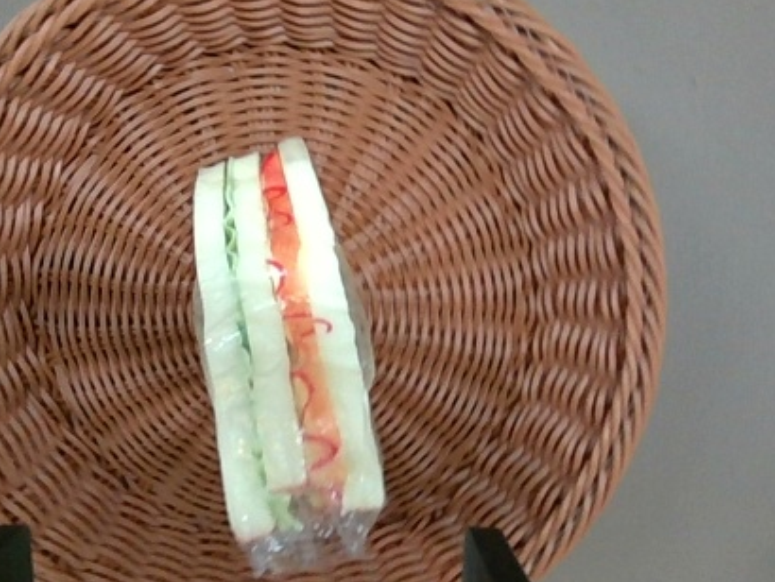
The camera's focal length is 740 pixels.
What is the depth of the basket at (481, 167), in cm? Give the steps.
Real size ~ 28.7 cm
Edge pixels: (12, 23), (553, 564)
Apparent size = sqrt((553 - 12)**2 + (564 - 23)**2) = 765 px
Distance = focal length * real size / apparent size = 740 * 28.7 / 765 = 27.8 cm
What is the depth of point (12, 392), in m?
0.310
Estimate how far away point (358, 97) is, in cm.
30.5
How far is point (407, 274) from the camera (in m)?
0.309
